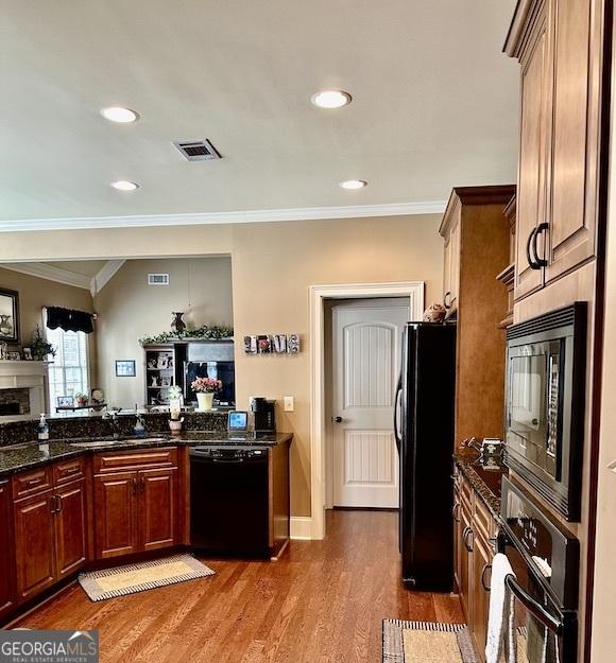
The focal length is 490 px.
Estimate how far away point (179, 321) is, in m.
7.598
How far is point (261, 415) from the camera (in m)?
3.926
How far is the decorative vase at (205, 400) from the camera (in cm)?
425.4
